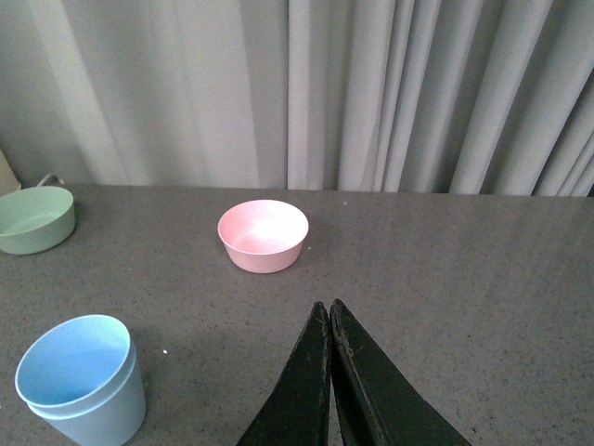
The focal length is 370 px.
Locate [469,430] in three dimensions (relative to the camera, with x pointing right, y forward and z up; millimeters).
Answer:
(152, 323, -179)

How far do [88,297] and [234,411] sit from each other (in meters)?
0.24

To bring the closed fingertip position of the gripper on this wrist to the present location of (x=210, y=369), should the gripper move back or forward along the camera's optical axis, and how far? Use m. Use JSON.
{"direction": "forward", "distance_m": 0.266}

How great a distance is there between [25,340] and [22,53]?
1.383 ft

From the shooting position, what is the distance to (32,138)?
635 millimetres

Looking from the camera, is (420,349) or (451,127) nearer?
(420,349)

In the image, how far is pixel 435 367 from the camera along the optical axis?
37.3 cm

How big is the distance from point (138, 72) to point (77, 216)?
0.799 feet

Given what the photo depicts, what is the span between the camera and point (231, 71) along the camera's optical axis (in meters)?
0.54

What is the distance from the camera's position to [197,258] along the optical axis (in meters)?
0.50

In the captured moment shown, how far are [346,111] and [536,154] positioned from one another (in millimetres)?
322

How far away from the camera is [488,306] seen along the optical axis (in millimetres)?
440

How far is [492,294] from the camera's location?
45.8 cm

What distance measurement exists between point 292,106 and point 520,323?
0.42 meters

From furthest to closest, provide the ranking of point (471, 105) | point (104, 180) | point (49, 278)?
point (104, 180)
point (471, 105)
point (49, 278)

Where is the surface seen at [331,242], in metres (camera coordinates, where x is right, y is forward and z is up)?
(0.050, 0.536, -0.021)

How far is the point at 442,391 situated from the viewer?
1.154 feet

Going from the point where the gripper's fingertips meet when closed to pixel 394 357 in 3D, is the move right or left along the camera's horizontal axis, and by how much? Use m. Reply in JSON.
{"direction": "right", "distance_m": 0.093}

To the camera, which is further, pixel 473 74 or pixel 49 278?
pixel 473 74

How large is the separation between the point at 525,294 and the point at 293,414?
492 millimetres

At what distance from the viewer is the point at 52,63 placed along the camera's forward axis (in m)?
0.54

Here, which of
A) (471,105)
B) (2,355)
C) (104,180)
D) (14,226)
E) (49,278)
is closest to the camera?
(2,355)

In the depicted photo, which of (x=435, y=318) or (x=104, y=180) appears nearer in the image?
(x=435, y=318)

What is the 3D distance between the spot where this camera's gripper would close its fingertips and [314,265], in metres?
0.40

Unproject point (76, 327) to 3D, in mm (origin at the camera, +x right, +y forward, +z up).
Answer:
(-180, 299, -82)

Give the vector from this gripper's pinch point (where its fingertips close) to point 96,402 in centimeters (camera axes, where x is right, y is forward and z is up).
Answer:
(-14.9, 15.6, -10.0)

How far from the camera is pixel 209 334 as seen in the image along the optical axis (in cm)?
40.1
